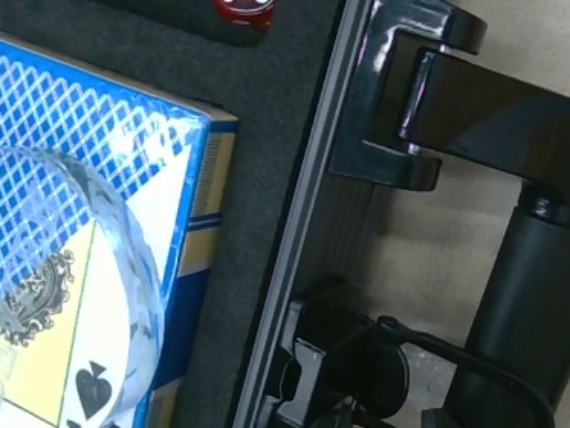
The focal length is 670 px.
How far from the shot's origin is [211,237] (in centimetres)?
13.7

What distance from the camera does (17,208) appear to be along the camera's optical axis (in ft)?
0.469

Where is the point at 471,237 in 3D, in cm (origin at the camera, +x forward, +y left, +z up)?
(16.5, -4.8, -0.6)

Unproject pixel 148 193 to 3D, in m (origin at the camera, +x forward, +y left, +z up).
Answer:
(0.134, 0.025, 0.004)

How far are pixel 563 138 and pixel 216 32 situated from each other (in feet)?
0.256

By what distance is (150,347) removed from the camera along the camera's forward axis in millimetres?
137

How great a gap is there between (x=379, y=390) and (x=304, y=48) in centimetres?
7.4

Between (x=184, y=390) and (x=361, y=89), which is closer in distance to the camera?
(x=361, y=89)

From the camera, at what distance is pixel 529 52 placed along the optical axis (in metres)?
0.154

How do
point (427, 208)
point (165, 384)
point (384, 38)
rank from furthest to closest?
point (427, 208) > point (165, 384) > point (384, 38)

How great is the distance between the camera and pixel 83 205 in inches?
5.32

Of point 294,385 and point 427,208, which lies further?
point 427,208

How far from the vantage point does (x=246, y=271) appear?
0.444ft

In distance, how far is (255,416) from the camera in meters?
0.140

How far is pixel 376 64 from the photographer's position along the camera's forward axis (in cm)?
12.1

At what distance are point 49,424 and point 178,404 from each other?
0.086ft

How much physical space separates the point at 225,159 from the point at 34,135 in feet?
0.136
